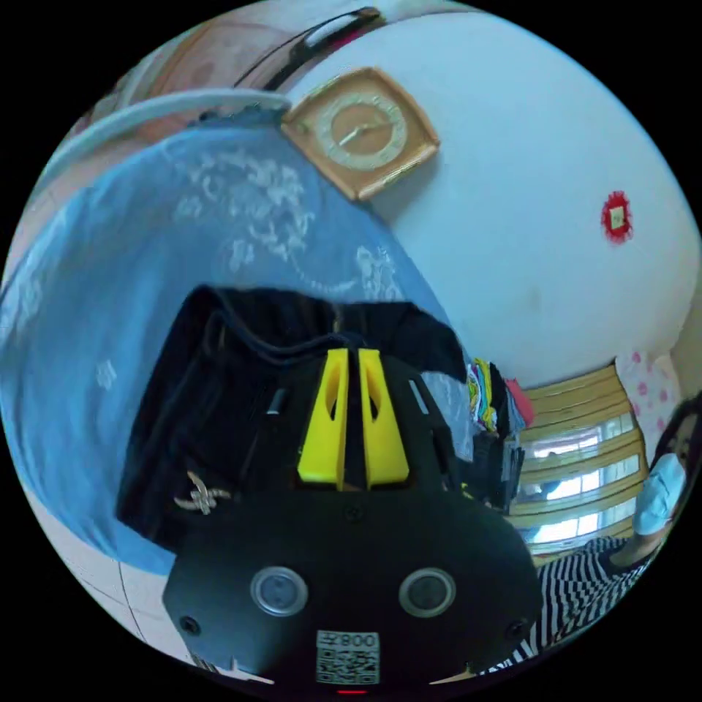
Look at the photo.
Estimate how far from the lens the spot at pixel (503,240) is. about 681 millimetres
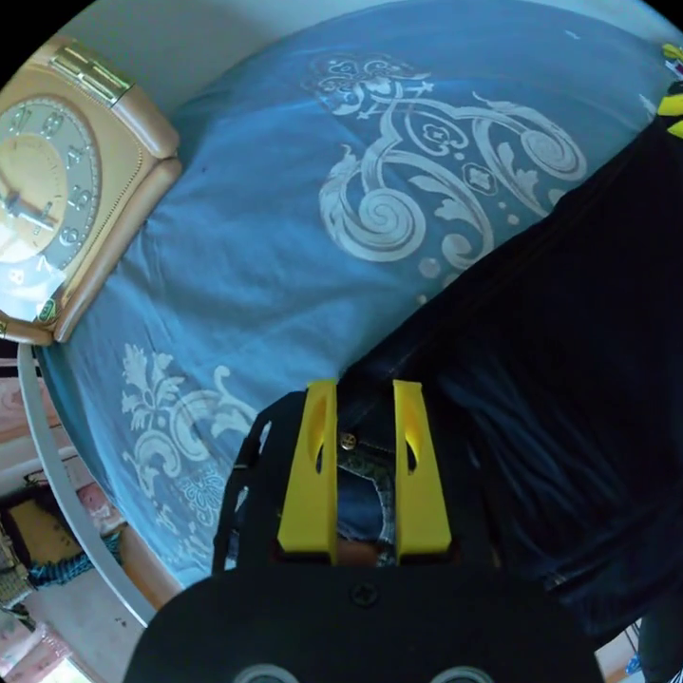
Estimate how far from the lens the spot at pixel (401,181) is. about 214 millimetres
